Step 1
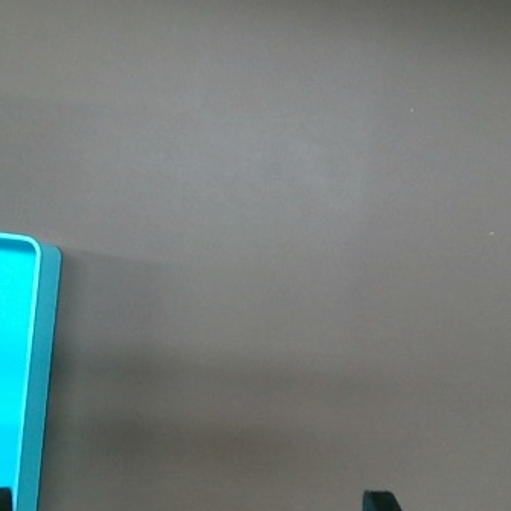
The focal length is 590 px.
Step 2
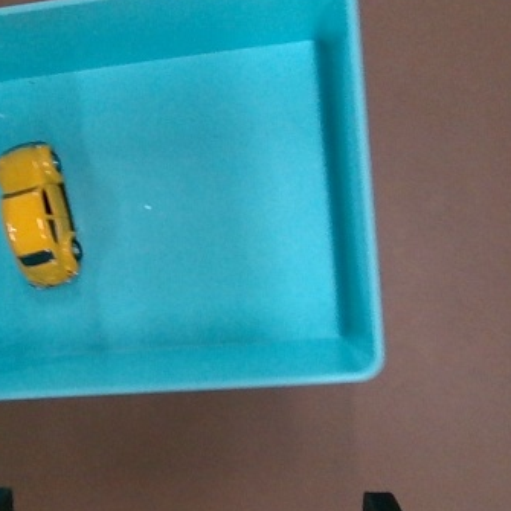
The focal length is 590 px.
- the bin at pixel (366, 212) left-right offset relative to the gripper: right by 9.1 cm
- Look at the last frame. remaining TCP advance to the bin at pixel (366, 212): 18.8 cm
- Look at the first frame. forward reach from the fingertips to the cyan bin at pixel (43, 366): 41.1 cm
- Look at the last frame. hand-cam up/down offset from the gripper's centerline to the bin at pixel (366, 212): up by 8.5 cm
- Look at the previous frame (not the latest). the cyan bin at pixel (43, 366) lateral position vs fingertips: left by 17.1 cm
